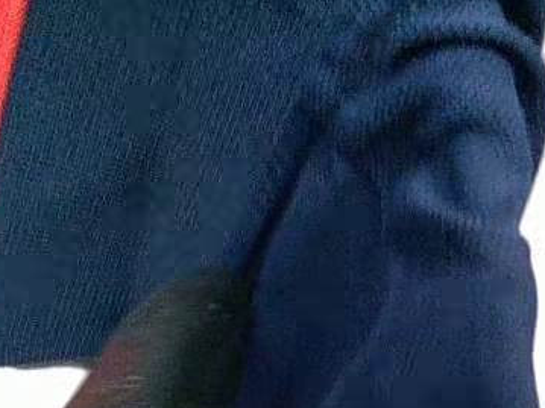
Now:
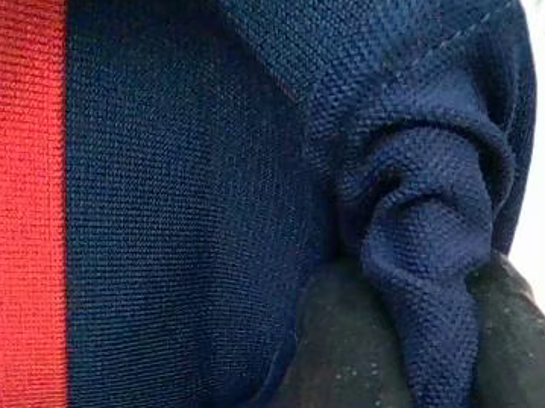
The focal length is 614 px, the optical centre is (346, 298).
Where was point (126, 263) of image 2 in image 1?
moved
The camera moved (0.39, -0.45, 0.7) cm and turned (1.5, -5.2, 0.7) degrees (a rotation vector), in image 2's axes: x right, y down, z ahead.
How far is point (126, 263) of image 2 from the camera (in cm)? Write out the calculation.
In image 1: it moved, so can't triangulate
Depth by eye ≈ 10.2 cm
